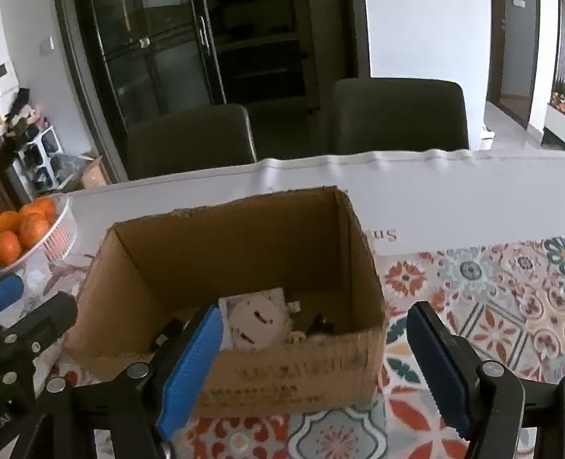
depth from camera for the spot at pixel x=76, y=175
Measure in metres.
1.520 metres.

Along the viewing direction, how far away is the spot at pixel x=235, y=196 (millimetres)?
576 millimetres.

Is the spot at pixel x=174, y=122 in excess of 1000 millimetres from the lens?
No.

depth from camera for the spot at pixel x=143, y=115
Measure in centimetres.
158.8 centimetres.

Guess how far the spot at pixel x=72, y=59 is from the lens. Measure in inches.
48.8 inches.

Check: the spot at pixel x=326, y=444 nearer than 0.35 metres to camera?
Yes.

